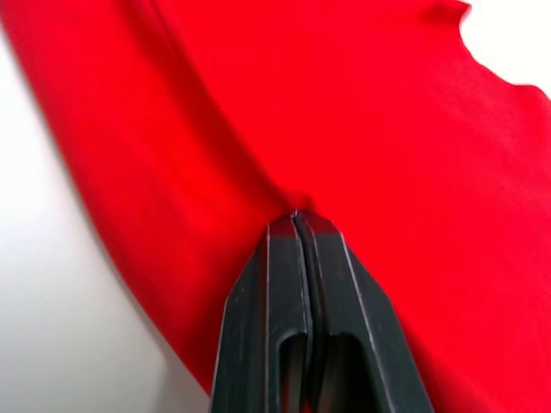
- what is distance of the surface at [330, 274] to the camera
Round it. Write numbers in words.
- Six centimetres.
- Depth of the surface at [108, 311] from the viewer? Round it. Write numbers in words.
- Nine centimetres.
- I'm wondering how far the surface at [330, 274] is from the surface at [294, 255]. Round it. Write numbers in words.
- One centimetre.
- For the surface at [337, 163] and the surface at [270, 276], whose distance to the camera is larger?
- The surface at [337, 163].
